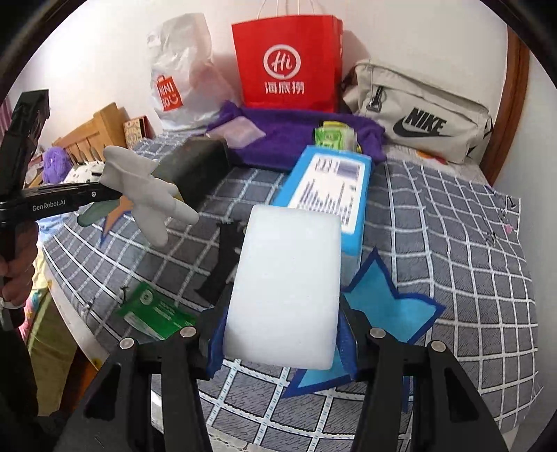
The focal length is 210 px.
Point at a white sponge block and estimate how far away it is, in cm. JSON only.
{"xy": [283, 313], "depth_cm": 9.3}
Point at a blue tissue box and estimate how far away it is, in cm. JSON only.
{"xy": [327, 181], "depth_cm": 21.5}
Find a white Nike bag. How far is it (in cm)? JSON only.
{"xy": [422, 116], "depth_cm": 31.7}
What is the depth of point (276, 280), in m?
0.100
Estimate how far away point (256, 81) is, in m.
0.403
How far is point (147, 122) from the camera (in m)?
0.695
